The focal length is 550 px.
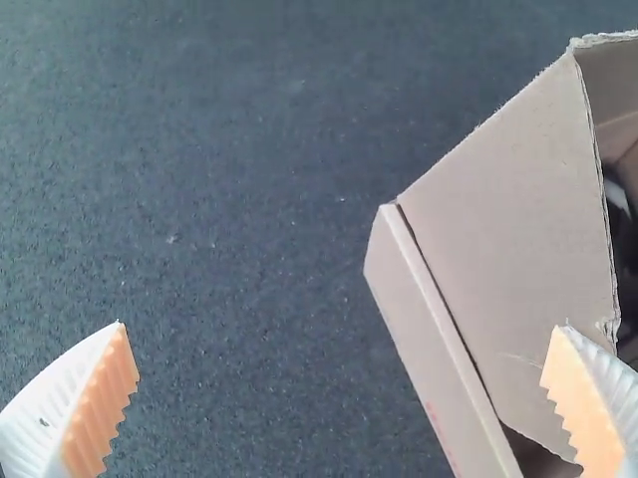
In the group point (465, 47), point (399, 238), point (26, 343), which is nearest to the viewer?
point (399, 238)

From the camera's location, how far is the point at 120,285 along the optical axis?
0.904 ft

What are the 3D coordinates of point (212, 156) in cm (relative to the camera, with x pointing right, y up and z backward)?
(-7.5, 5.3, -30.5)

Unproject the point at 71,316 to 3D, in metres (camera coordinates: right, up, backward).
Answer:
(-0.150, -0.037, -0.268)

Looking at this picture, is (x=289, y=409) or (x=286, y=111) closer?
(x=289, y=409)

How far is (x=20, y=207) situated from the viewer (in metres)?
0.286

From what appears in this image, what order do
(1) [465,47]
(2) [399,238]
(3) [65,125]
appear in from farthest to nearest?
(1) [465,47]
(3) [65,125]
(2) [399,238]

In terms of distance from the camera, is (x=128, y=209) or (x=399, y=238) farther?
(x=128, y=209)

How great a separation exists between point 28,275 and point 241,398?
5.81 inches

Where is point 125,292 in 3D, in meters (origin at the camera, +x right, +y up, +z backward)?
(-0.118, -0.023, -0.275)

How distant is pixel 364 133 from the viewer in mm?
316

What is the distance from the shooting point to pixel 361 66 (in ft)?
1.092

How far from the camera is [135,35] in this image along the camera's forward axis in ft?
1.098

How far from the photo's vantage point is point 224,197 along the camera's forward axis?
0.972ft

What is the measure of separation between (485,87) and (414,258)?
0.179 m

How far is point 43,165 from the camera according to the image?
296mm

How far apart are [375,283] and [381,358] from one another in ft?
0.125

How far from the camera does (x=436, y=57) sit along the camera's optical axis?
0.340m

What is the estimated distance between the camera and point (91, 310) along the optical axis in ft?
0.884

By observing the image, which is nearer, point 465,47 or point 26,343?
point 26,343

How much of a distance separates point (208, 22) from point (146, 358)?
0.226 metres

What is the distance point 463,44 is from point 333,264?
18.2 cm

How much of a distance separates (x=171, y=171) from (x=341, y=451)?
0.179 m
